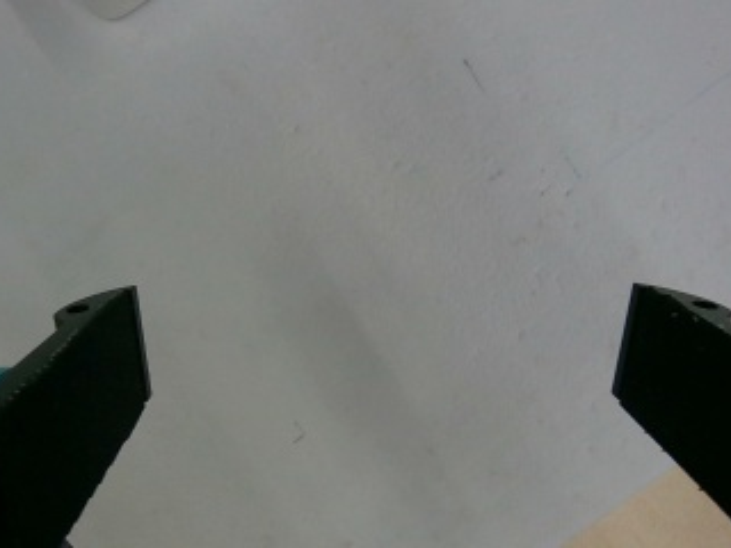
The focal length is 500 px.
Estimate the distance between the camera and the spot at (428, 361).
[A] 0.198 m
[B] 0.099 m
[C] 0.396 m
A
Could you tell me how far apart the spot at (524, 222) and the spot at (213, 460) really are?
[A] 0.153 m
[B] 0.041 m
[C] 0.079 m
A
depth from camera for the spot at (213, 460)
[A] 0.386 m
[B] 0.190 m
B
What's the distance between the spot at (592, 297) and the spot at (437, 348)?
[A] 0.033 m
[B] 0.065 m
B
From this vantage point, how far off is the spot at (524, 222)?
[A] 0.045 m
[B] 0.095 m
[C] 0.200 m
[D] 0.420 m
C
